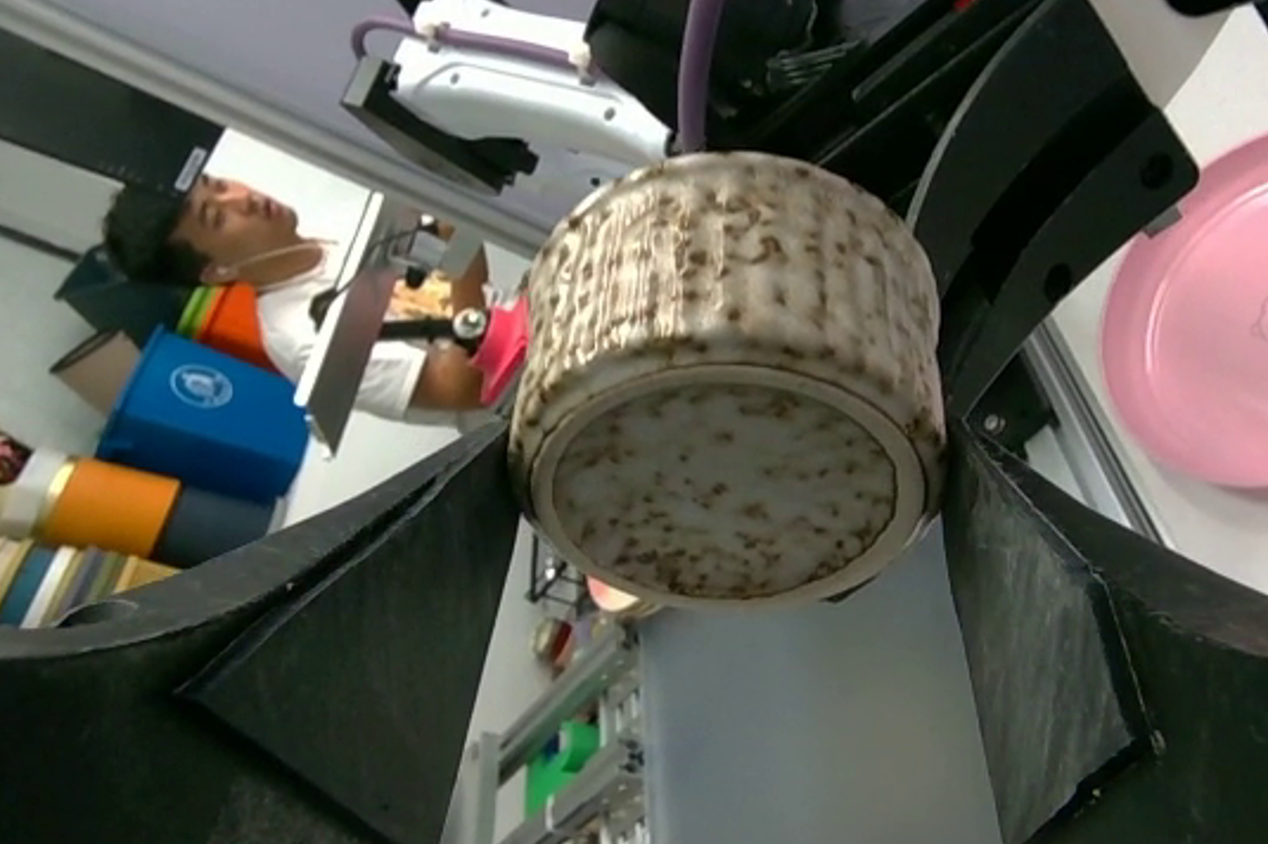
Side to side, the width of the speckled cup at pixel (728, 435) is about 6.0 centimeters.
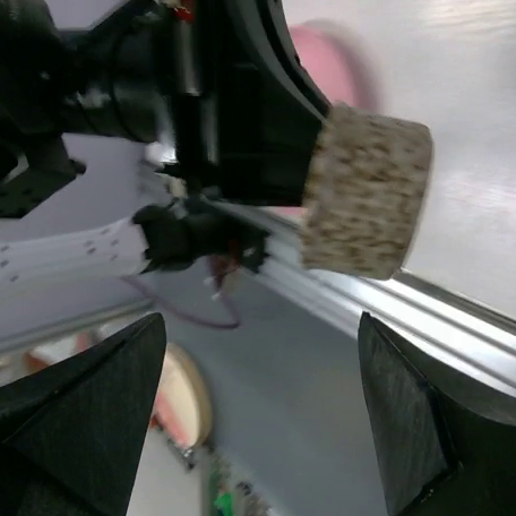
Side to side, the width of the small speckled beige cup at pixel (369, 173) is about 4.2 centimeters.
